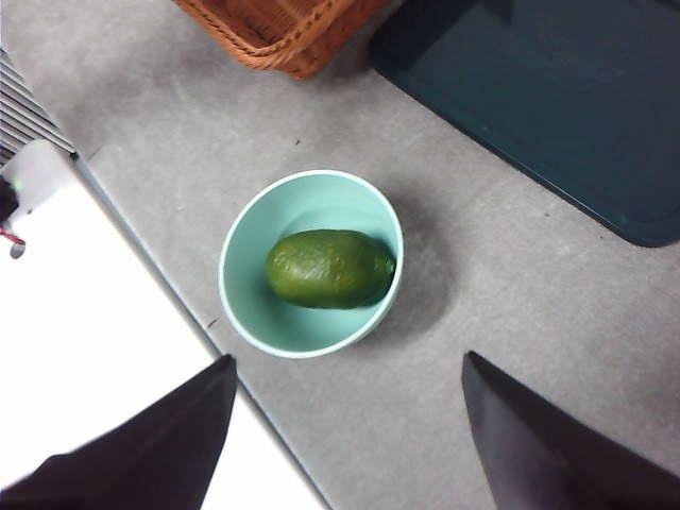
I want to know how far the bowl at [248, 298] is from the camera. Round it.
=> It's roughly 30 cm from the lens.
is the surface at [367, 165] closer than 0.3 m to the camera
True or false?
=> false
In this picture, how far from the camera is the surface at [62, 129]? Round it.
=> Roughly 48 cm.
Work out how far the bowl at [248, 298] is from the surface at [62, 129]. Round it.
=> Somewhere around 32 cm.
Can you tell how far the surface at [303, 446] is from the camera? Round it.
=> I'd estimate 31 cm.
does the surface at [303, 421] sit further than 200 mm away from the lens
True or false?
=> true
